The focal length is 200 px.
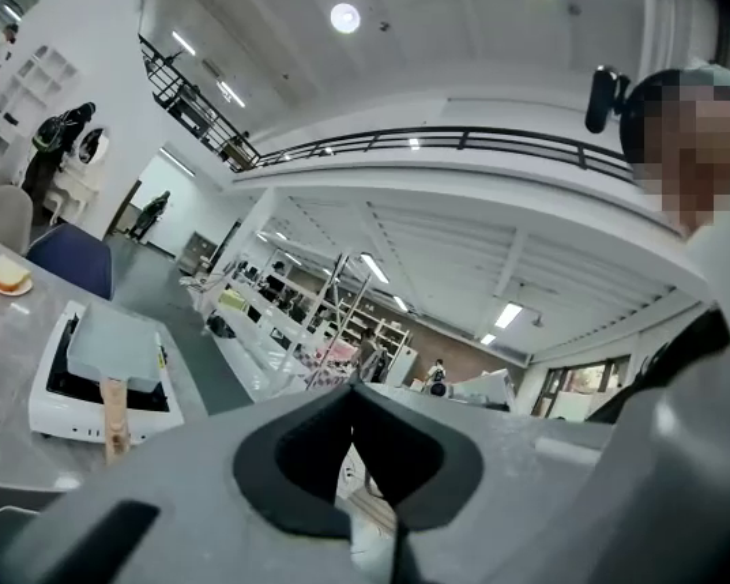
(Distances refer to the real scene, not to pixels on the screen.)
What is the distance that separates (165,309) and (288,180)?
2476 mm

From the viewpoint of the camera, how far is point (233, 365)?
1920 millimetres

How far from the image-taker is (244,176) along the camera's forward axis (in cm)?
348.7

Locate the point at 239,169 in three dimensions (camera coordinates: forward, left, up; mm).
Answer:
(3870, 2927, 2888)

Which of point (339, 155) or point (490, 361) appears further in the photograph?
point (490, 361)

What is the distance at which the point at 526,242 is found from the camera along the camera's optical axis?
1.677 m

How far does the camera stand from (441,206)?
1.690 metres

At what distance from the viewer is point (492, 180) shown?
1.333 metres

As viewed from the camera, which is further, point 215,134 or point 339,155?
point 215,134

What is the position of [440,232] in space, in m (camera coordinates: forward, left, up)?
(2.333, -0.904, 0.706)

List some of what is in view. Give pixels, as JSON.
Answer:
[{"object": "pan", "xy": [116, 345]}]

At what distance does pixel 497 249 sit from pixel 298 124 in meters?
4.422

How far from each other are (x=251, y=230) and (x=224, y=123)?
3.296 m

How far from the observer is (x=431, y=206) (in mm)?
1769

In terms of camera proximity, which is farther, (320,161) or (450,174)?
(320,161)

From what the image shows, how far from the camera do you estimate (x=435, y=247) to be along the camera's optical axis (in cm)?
266.0

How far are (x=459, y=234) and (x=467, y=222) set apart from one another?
0.246 metres

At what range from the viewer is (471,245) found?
2232 mm
